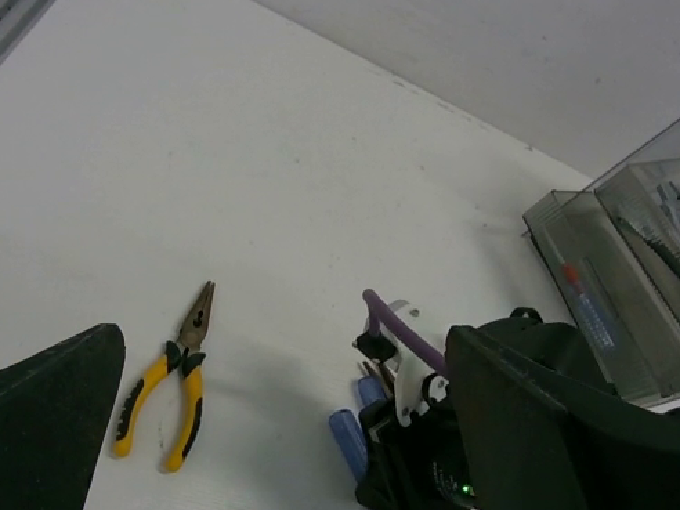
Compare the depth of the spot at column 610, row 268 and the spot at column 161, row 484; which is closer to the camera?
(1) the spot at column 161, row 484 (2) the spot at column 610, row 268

1

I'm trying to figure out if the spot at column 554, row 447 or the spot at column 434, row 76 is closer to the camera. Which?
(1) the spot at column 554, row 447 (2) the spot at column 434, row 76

1

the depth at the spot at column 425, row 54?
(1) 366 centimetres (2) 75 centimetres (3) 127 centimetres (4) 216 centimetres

2

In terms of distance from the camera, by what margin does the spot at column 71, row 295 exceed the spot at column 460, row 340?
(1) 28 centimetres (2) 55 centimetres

1

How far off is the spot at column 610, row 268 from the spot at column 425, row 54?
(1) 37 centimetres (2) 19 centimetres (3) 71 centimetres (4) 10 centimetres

1

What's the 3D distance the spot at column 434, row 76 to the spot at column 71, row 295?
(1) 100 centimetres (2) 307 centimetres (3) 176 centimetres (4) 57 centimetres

4

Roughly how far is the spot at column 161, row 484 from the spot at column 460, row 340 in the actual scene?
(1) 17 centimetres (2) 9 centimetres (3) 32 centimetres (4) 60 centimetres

3

